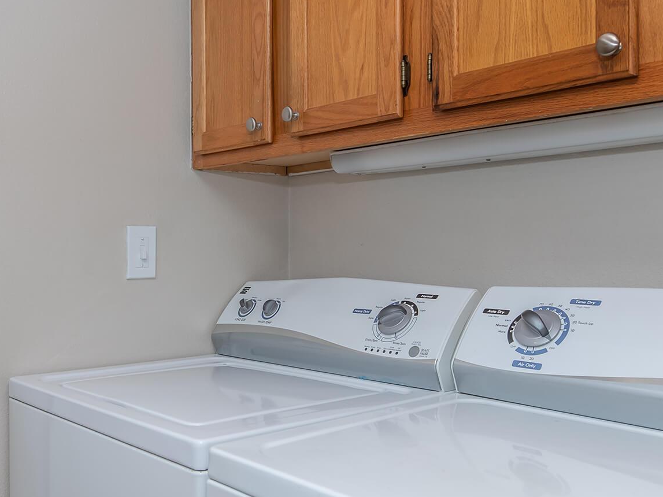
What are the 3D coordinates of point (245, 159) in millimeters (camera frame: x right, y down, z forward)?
(-206, -210, 1683)

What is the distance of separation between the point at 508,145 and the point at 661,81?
0.35 meters

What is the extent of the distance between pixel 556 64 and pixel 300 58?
572mm

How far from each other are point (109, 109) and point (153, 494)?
97 centimetres

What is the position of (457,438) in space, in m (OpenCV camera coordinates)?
(0.17, 0.27, 1.04)

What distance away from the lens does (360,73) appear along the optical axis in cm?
138

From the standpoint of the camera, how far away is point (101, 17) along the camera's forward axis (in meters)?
1.65

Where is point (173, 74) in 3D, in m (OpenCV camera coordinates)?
(-0.40, -0.44, 1.78)

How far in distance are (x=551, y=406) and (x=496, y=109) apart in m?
0.49

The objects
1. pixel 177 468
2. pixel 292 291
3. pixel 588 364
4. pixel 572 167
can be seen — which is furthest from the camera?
pixel 292 291

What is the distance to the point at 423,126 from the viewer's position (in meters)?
1.30

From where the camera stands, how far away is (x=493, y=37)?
1.18 metres

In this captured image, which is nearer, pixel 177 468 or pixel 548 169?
pixel 177 468

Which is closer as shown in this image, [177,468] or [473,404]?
[177,468]

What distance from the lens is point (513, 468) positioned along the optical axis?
91cm

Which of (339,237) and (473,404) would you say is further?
(339,237)

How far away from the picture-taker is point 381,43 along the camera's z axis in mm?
1341

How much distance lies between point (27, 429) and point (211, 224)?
698 mm

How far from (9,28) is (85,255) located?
523 millimetres

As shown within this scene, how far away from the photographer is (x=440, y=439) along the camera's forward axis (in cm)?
104

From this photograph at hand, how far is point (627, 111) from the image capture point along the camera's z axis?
1185 millimetres

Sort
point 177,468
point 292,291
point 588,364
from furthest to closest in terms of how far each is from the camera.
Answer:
point 292,291 > point 588,364 > point 177,468

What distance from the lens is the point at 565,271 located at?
1.48m
